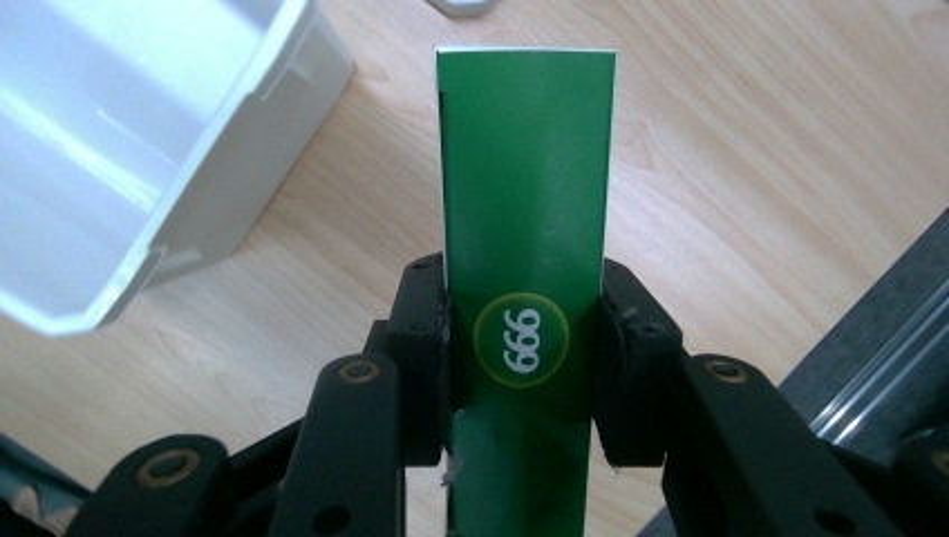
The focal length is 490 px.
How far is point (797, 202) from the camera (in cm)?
31.5
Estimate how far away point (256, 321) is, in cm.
32.0
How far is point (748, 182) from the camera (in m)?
0.31
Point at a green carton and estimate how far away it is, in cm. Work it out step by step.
Location: (527, 224)
Endpoints: (448, 293), (600, 293)
Size in pixels = 600 - 448 = 152 px
Real size: about 2.7 cm
Distance = focal length * real size / size in pixels = 490 * 2.7 / 152 = 8.7 cm
